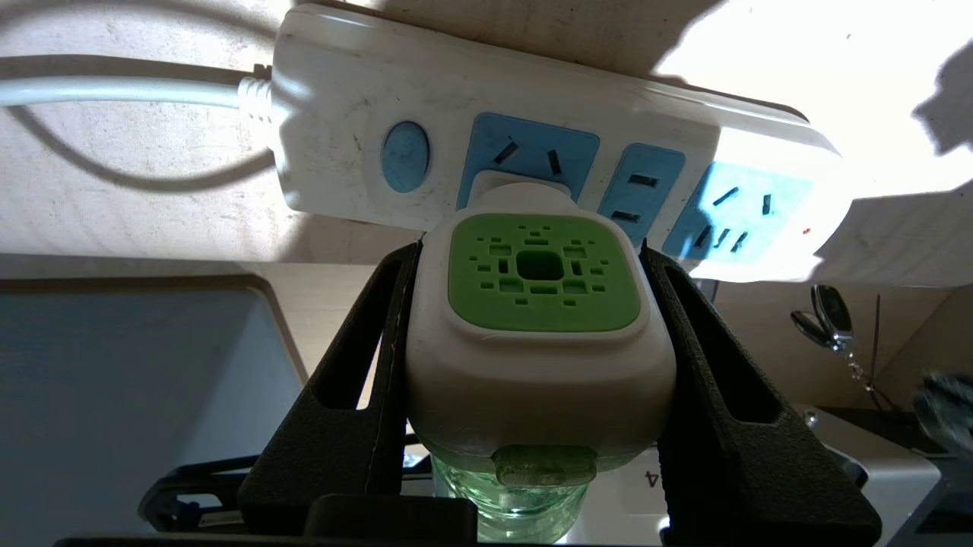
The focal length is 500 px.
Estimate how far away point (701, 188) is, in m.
0.146
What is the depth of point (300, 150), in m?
0.137
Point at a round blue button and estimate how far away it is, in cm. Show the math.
Location: (404, 156)
Edge pixels: (381, 156), (429, 156)
Size in the image = 429 - 381 = 48 px
True size ~ 1.3 cm
Distance = focal length * true size / size in the image = 500 * 1.3 / 48 = 13.5 cm
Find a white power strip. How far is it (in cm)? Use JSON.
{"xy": [350, 91], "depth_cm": 12.5}
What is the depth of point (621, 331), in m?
0.079
